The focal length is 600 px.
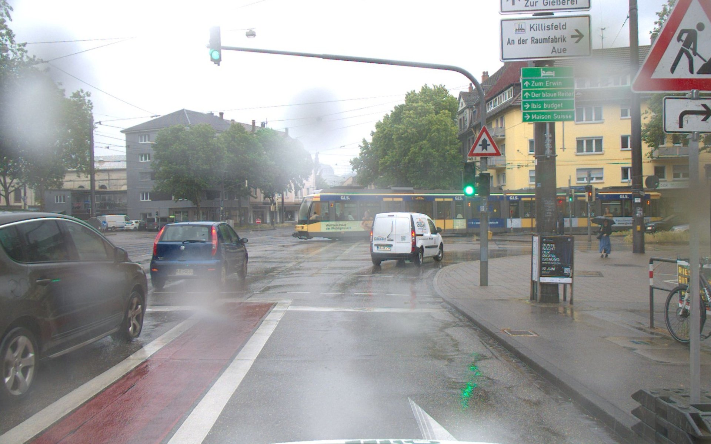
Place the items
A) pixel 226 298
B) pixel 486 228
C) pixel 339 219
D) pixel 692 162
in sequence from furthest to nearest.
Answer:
1. pixel 692 162
2. pixel 486 228
3. pixel 339 219
4. pixel 226 298

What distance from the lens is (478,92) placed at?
11.9 metres

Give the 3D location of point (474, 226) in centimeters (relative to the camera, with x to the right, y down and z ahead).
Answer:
(834, 57, 4418)

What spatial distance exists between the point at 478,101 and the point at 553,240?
3.00 metres

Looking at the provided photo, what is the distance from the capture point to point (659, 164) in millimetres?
54306

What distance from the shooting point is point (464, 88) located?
12041 millimetres

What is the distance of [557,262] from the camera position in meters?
11.6

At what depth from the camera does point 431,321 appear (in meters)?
9.49

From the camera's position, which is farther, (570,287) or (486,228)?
(486,228)

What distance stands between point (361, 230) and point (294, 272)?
2239cm

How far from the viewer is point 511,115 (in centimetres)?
1175

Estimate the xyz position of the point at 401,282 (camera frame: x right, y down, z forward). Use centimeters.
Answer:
(135, 206, 1997)

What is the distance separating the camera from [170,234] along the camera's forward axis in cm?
1280

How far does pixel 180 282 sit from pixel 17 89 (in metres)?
39.3

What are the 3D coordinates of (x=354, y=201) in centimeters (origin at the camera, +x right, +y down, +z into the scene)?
(-48, -108, 3977)

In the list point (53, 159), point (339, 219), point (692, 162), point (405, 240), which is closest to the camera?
point (405, 240)

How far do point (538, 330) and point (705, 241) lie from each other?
2973 cm

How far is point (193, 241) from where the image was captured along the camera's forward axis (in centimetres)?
1286

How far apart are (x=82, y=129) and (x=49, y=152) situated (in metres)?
5.07

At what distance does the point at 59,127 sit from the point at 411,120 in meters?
42.4

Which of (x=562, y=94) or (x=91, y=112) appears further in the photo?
(x=91, y=112)

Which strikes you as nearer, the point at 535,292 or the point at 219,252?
the point at 535,292

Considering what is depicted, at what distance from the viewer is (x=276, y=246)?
3192 cm
